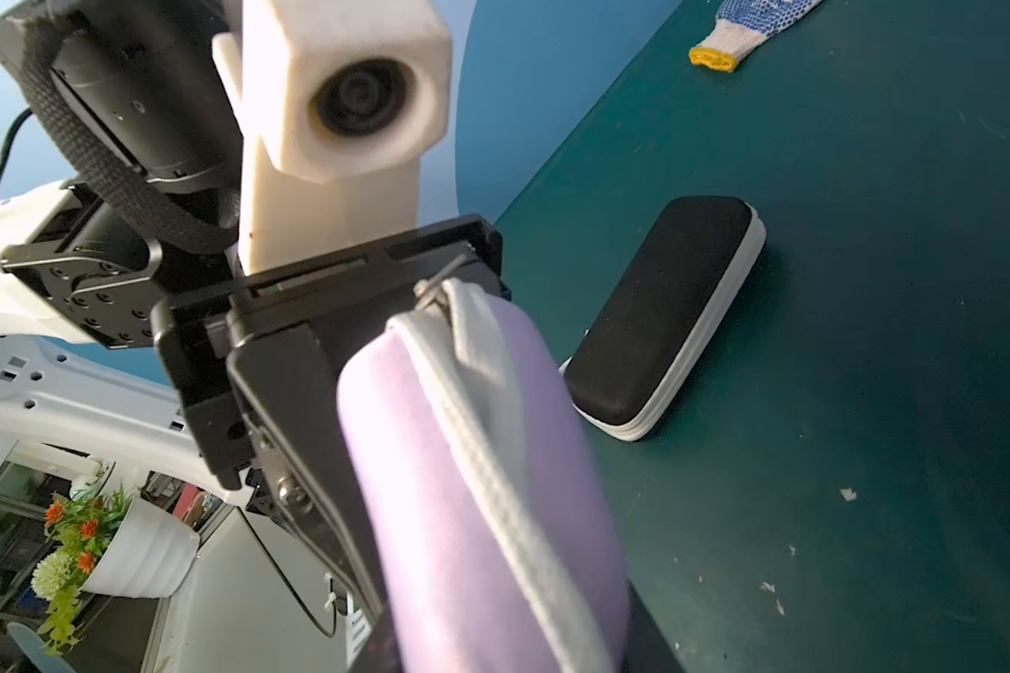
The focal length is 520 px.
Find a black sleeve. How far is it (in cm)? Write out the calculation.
Position in the image: (656, 318)
Endpoints: (593, 424), (735, 197)
Size in the image = sqrt((735 - 593)**2 + (424 - 197)**2) = 268 px
Actual size ~ 17.7 cm
Depth = focal length * actual size / size in the image = 520 * 17.7 / 268 = 34.3 cm
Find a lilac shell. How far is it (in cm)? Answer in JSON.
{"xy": [466, 524], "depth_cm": 6.5}
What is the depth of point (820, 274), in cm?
32.5
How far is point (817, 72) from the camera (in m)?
0.412
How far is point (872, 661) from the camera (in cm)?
22.3
